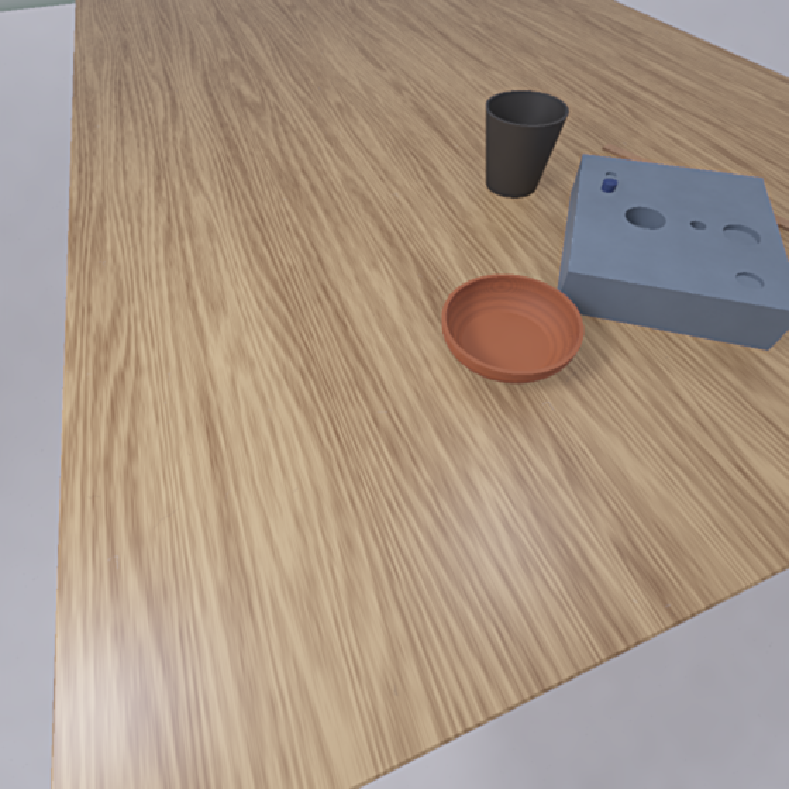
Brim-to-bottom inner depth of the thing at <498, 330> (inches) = 1
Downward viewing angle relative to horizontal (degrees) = 54
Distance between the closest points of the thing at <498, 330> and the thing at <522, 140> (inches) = 7
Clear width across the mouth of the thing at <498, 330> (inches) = 4
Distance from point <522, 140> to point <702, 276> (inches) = 9
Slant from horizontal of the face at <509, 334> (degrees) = 0
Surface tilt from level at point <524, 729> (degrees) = 0
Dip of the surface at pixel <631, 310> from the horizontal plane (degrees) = 90
